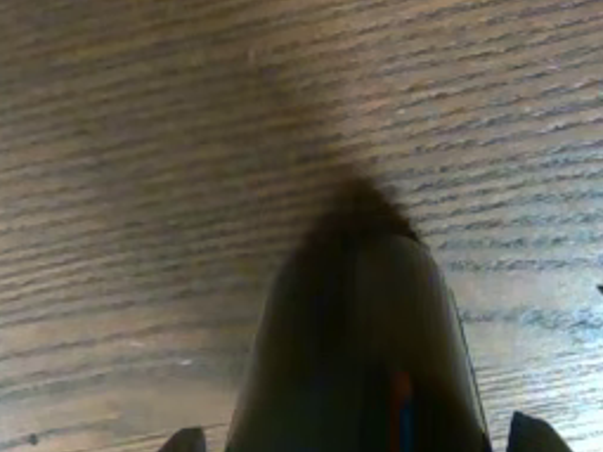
From the viewpoint of this photo, the spot at (597, 252) is 137 mm away.
As the crow flies, the spot at (597, 252) to the spot at (580, 304) is 10 mm.
From the lens, the spot at (457, 173) is about 134 mm away.
The estimated distance from the spot at (443, 65) to the spot at (360, 79) is 14 mm.
The spot at (360, 79) has a depth from the camera of 129 mm.
Relative to the camera, the spot at (580, 304) sits at a depth of 140 mm.
Relative to the camera, the spot at (443, 65) sits at a depth of 128 mm.
